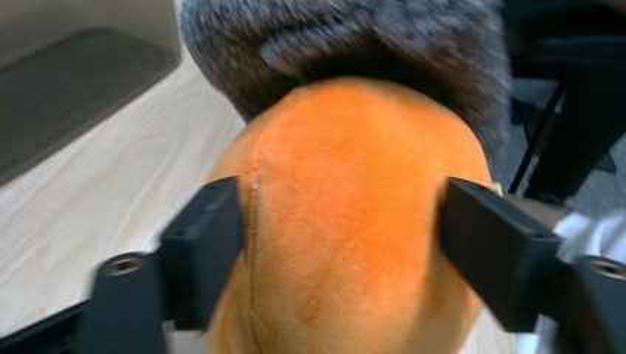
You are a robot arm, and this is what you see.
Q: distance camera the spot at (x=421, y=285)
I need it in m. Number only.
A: 0.085
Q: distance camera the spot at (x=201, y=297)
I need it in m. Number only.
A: 0.063
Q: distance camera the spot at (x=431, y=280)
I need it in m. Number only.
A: 0.086
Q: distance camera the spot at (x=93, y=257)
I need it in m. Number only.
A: 0.174
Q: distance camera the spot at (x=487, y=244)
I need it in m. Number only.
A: 0.074
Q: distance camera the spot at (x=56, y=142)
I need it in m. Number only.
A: 0.220
